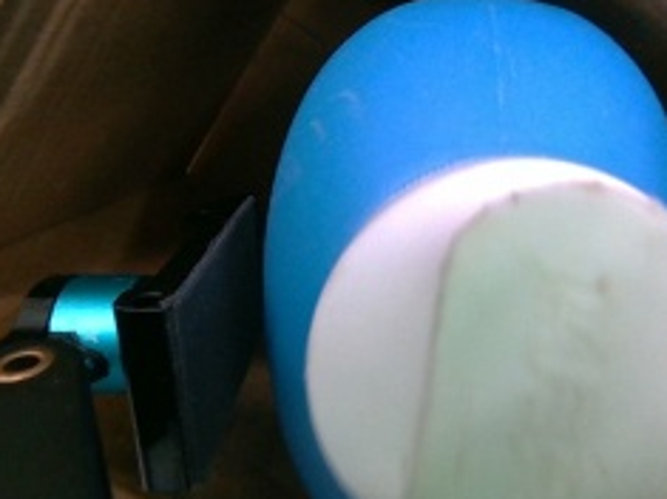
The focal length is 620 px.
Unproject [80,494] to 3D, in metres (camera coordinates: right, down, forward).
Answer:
(-0.022, 0.021, 0.057)

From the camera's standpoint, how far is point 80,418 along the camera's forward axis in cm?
6.5

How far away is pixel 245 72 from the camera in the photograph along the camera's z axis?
0.228 metres

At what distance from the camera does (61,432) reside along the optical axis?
63 mm

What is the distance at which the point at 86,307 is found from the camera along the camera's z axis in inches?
3.29

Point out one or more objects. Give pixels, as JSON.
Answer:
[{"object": "white cap", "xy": [475, 310]}]

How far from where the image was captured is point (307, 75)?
0.750ft

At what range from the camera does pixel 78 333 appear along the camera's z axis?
0.082 meters

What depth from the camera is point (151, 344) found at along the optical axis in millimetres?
77

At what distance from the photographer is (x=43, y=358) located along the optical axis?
0.072 m
